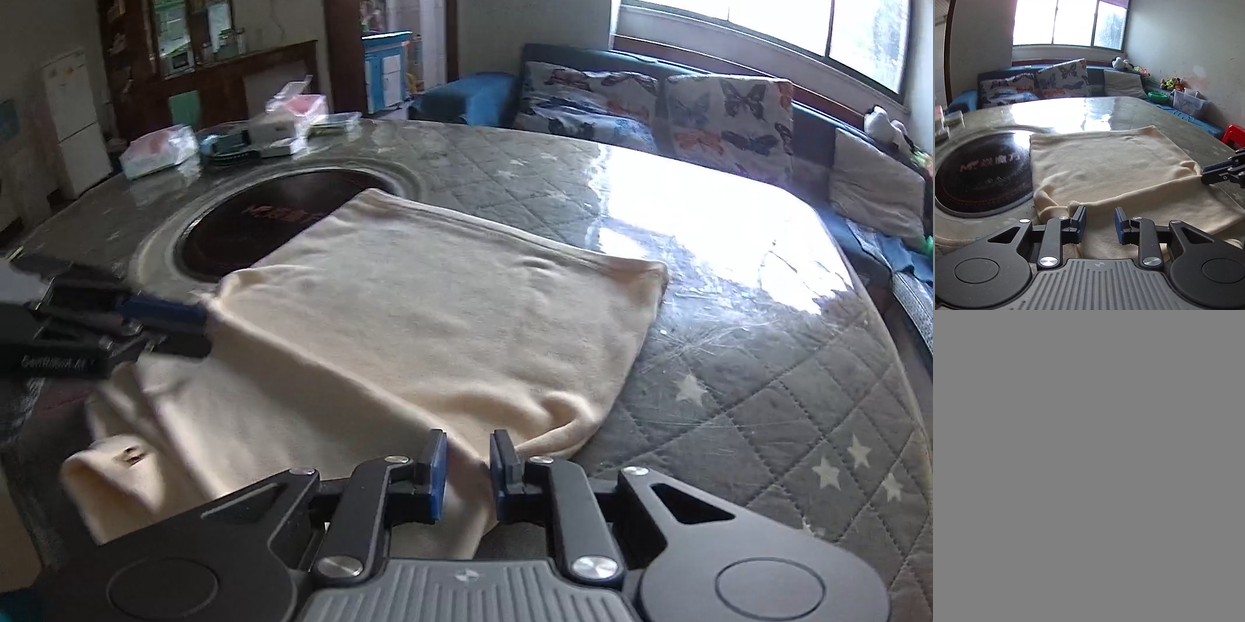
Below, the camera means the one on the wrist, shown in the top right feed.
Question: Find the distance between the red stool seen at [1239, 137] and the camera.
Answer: 4.1 feet

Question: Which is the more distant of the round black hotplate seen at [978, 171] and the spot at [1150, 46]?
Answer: the spot at [1150, 46]

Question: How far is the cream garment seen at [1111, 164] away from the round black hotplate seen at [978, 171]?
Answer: 0.7 feet

